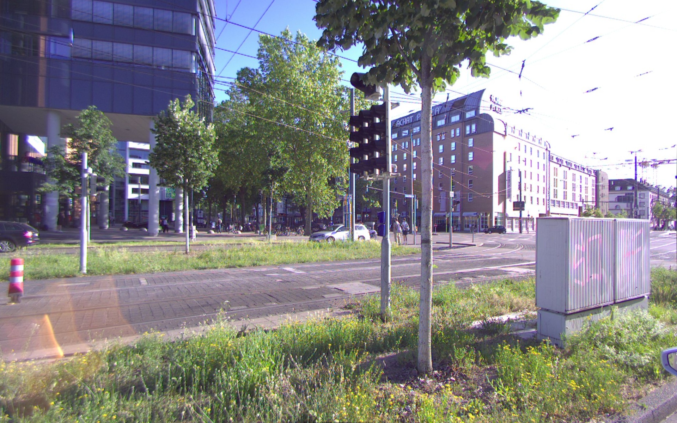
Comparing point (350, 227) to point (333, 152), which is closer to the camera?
point (350, 227)

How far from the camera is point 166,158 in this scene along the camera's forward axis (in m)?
14.3

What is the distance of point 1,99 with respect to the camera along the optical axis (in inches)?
1055

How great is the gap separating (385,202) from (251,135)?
89.7 feet

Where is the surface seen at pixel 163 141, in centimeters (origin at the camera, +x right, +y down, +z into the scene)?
(-722, -283, 1414)

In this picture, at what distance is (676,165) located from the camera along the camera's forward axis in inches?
1213

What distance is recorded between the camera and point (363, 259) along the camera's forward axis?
47.0 ft

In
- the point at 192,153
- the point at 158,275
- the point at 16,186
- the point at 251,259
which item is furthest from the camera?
the point at 16,186

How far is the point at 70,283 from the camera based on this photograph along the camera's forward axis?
844 centimetres

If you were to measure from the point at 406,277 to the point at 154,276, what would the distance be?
6.91 meters

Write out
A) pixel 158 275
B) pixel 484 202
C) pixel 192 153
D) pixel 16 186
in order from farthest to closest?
1. pixel 484 202
2. pixel 16 186
3. pixel 192 153
4. pixel 158 275

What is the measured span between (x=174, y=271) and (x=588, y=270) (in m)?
10.2

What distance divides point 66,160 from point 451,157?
69528 millimetres

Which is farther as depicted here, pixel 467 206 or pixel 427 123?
pixel 467 206

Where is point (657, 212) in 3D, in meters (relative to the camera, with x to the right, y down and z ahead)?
(67.44, -0.36, 74.05)

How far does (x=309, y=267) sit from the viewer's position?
11712 mm

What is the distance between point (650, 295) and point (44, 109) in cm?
3836

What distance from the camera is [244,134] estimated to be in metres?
30.6

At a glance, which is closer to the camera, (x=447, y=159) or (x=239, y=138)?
(x=239, y=138)

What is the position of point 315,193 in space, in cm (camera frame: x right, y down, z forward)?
(-273, -210, 3635)

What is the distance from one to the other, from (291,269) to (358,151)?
20.5 feet

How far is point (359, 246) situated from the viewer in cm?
1859

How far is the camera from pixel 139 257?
11970 mm
